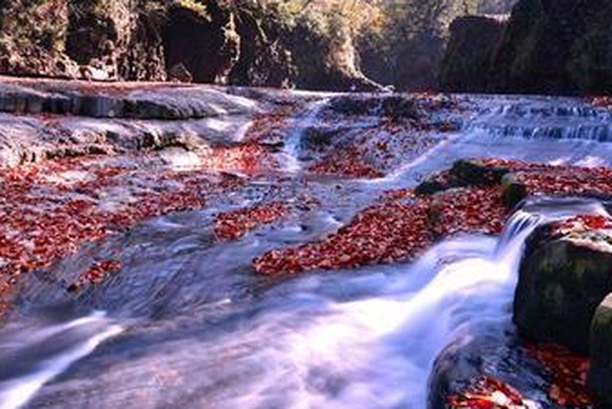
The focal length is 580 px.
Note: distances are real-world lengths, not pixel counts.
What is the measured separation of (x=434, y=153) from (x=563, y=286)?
9.25m

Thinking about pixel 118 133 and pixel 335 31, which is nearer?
pixel 118 133

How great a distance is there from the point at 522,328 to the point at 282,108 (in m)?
13.4

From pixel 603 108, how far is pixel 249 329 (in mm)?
11149

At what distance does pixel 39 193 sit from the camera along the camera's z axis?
7.57 metres

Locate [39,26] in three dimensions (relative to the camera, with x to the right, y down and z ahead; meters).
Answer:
(-8.43, -5.62, 17.24)

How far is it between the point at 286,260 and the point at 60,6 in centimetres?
1636

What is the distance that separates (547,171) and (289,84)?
22512mm

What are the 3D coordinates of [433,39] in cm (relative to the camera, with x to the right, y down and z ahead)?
(815, -1079, 3786)

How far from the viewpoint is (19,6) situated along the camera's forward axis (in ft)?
54.6

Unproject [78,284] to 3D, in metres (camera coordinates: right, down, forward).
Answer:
(-2.09, 0.73, 5.19)

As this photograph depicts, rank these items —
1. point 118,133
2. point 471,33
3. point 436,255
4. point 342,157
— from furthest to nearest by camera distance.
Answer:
point 471,33
point 342,157
point 118,133
point 436,255

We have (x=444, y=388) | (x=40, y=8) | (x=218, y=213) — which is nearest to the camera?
(x=444, y=388)

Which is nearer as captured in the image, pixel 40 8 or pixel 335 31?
pixel 40 8

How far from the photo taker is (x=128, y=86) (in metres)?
16.4

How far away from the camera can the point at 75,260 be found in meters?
5.72

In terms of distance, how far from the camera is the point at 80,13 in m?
18.9

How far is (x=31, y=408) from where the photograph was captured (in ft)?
10.5

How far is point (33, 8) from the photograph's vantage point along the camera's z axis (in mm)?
17154

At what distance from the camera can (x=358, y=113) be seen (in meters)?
15.7

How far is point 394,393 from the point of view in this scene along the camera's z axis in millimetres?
3520

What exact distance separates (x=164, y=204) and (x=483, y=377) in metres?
5.77

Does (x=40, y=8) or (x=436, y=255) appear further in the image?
(x=40, y=8)
